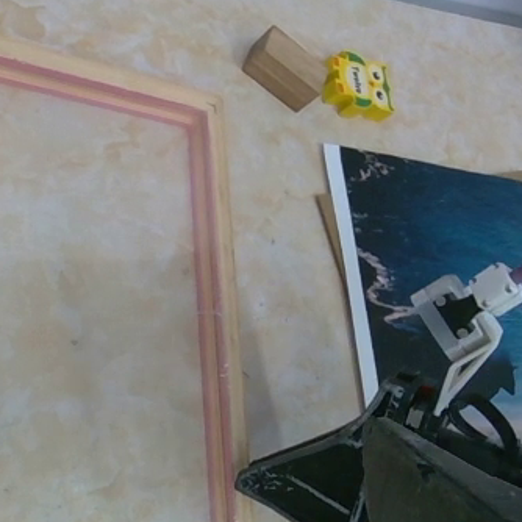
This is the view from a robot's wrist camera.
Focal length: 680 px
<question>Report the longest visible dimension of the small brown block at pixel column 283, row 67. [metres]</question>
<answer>0.065</answer>
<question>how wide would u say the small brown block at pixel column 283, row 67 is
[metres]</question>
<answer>0.041</answer>
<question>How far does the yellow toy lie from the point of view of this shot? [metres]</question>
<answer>0.578</answer>
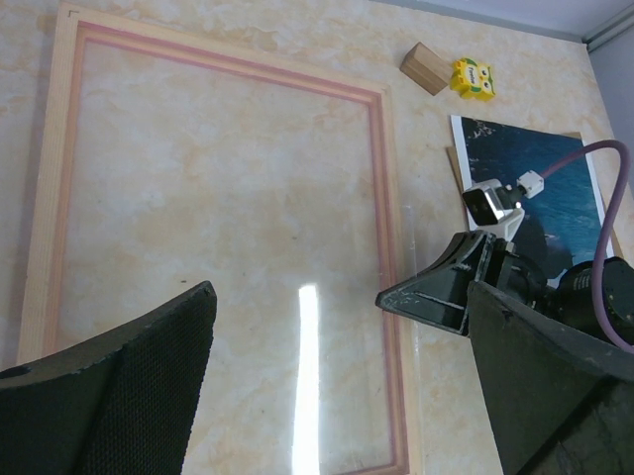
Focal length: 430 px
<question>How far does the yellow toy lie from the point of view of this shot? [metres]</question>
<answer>0.584</answer>
